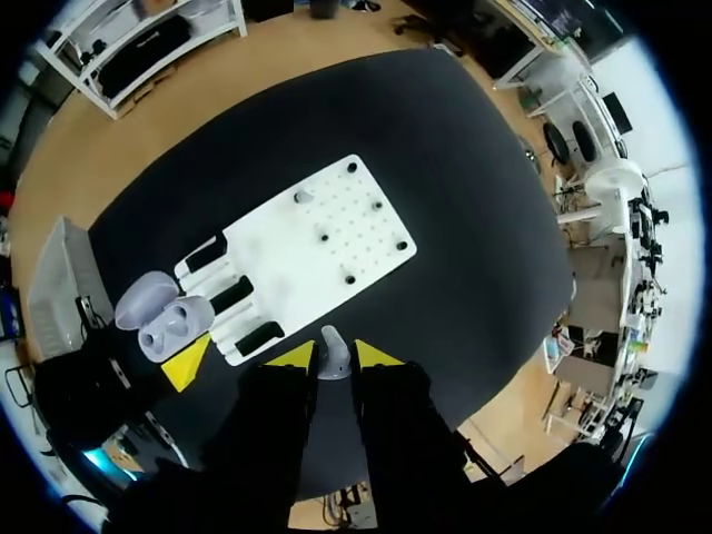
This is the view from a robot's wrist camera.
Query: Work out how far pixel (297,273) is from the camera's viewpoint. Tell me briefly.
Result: The range from the camera to pixel (297,273) is 28.6cm.
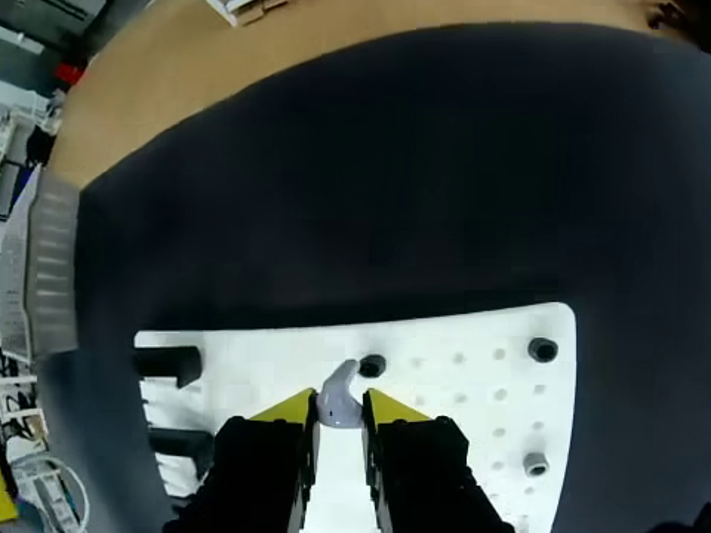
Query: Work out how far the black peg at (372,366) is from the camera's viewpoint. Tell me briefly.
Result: The range from the camera to the black peg at (372,366) is 14.3cm.
